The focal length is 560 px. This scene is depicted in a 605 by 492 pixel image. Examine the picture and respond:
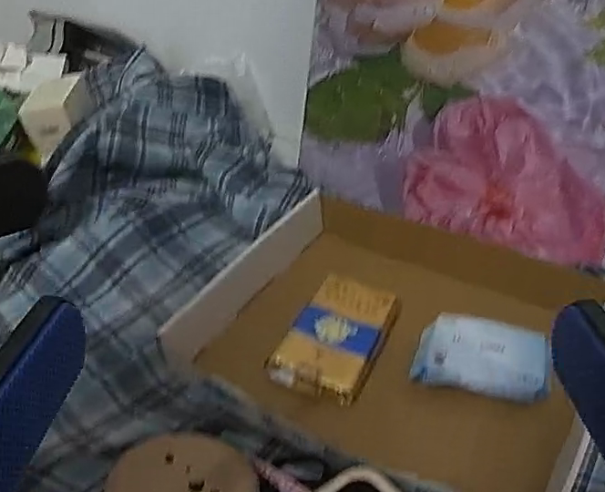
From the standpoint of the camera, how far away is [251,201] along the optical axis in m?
0.461

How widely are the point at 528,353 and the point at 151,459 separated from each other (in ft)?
0.728

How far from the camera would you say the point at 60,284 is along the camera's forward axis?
1.370 ft

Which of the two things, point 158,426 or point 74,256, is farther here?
point 74,256

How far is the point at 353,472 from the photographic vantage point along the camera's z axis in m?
0.254

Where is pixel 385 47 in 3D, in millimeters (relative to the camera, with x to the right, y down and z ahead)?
(69, -161, 434)

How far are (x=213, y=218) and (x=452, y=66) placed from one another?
0.769 feet

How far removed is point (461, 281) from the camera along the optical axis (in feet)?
1.316

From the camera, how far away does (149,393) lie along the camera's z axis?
33.9cm

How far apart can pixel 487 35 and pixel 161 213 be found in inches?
11.57

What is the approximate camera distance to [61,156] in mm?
485

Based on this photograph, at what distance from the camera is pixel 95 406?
319mm

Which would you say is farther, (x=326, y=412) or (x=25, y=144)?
(x=25, y=144)

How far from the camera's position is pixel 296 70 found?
0.556 metres

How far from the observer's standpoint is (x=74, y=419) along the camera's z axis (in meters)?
0.308

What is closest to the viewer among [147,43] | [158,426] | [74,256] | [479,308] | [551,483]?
[551,483]

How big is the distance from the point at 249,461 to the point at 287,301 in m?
0.138

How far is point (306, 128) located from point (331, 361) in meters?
0.248

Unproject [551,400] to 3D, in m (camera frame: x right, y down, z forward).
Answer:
(0.151, 0.101, 0.314)

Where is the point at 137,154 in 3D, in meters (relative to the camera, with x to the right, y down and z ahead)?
(-0.152, -0.080, 0.492)

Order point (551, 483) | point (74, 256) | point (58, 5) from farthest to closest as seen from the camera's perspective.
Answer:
point (58, 5) > point (74, 256) > point (551, 483)

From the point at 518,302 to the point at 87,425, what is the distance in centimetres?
29.6

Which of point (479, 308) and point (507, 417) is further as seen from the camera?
point (479, 308)
